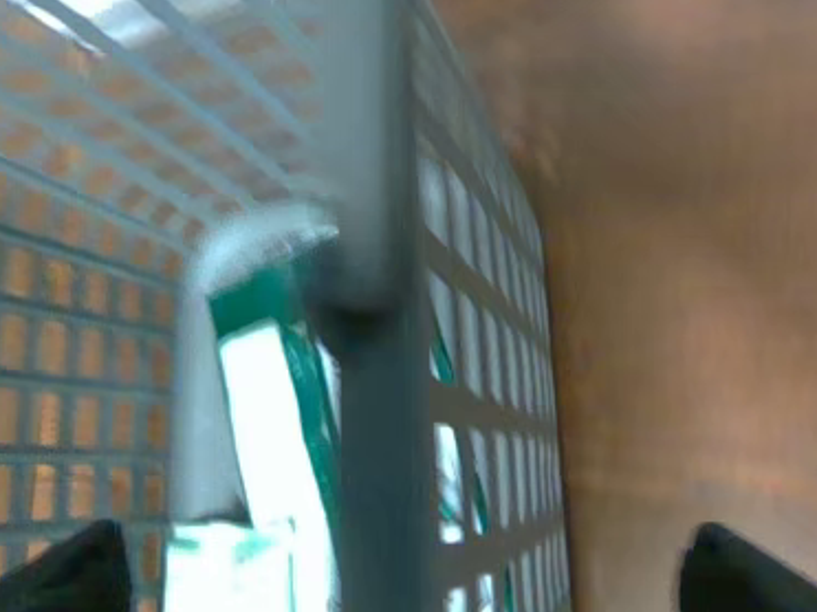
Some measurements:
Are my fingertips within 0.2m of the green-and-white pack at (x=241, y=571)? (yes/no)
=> No
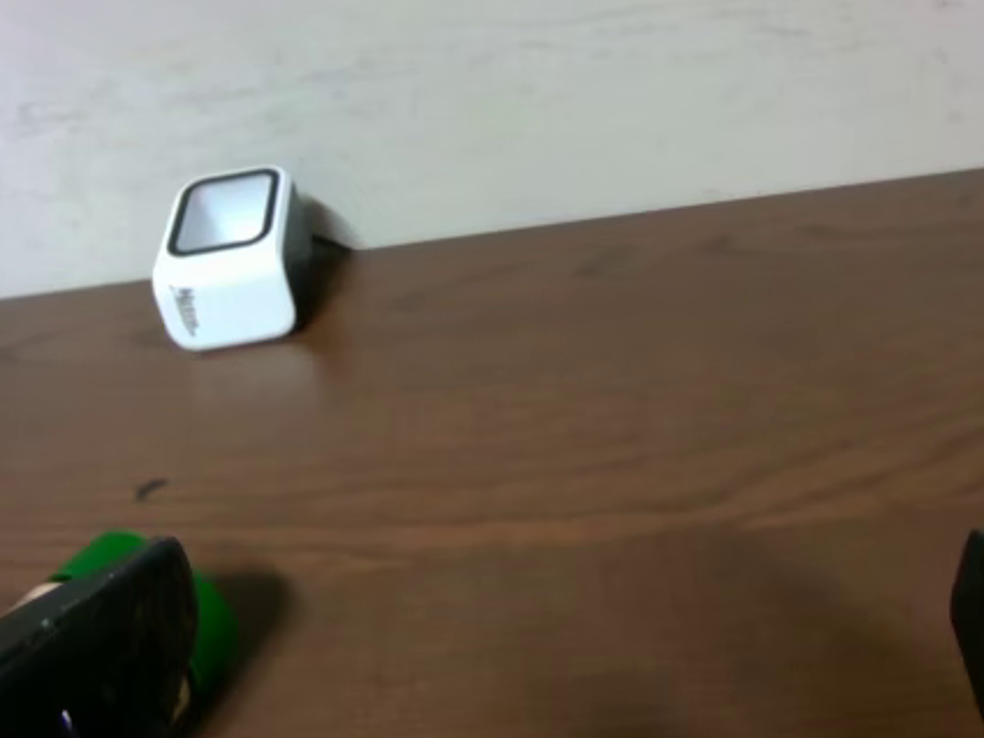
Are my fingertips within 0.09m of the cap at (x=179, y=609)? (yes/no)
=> Yes
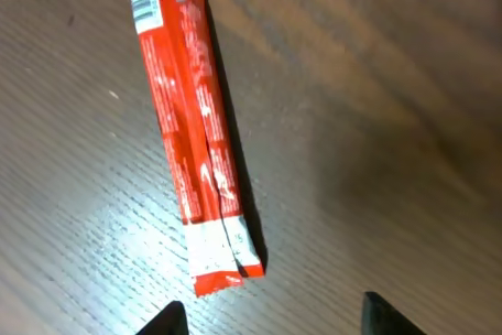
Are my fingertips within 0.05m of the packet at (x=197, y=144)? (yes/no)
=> No
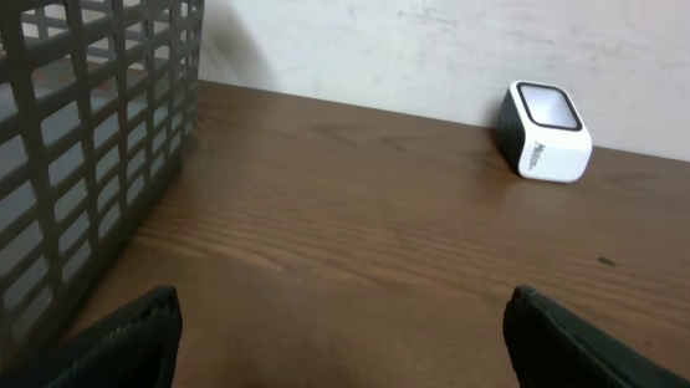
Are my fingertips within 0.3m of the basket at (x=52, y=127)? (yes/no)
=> Yes
